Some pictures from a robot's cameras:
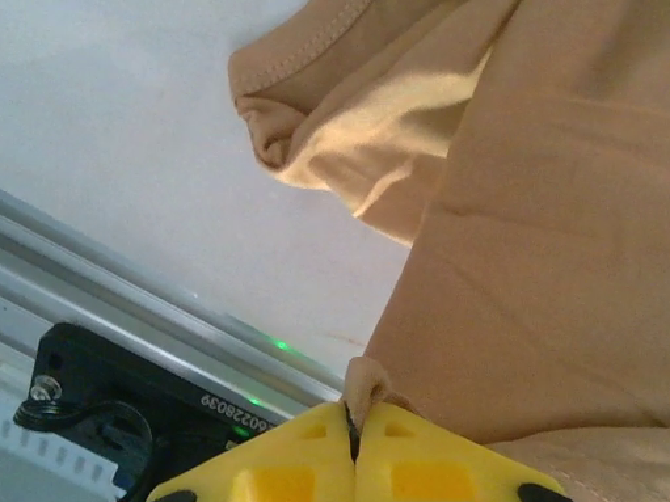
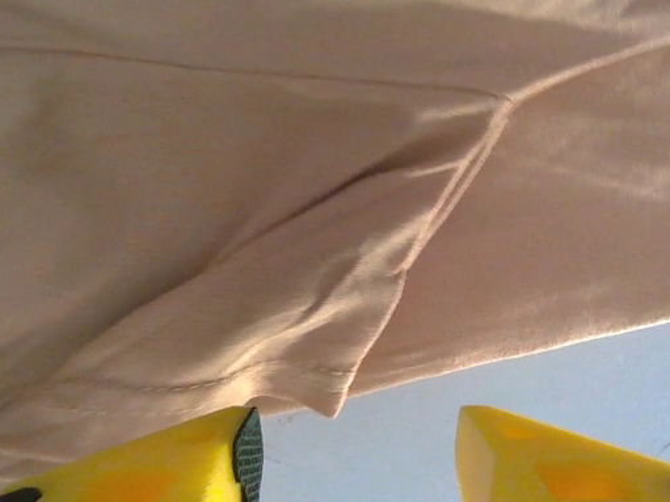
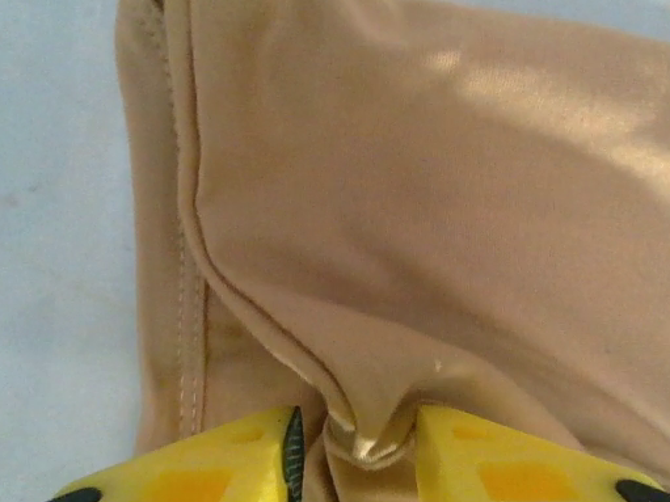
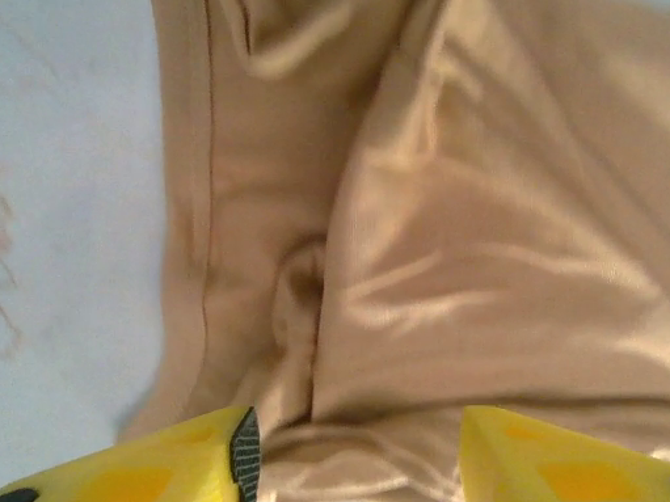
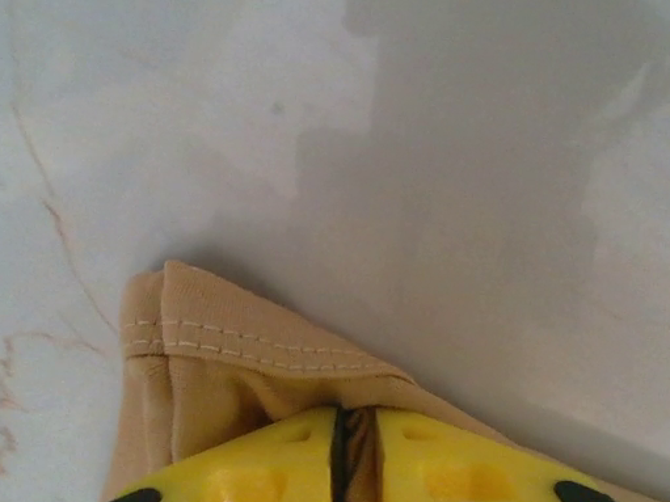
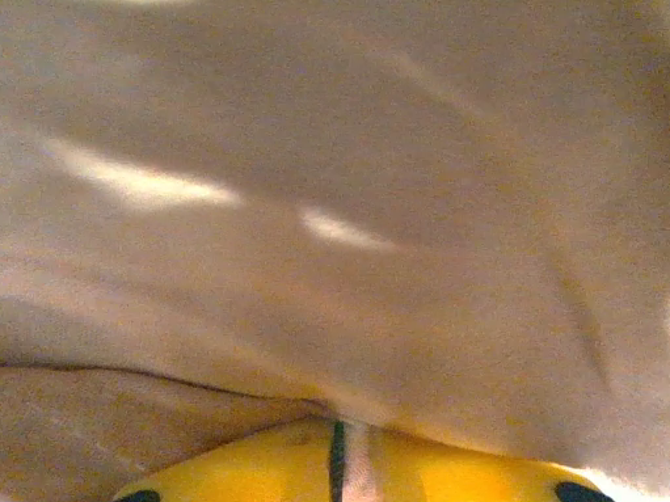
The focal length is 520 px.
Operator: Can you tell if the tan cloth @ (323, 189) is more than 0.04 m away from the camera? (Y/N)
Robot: Y
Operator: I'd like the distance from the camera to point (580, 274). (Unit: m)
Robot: around 0.064 m
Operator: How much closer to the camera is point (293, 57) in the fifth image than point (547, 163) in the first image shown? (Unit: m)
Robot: 0.076 m
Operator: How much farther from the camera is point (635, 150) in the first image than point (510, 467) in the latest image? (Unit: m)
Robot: 0.074 m
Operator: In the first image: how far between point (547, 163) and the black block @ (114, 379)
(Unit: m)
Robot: around 0.207 m
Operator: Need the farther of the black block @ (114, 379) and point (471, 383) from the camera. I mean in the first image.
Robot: the black block @ (114, 379)
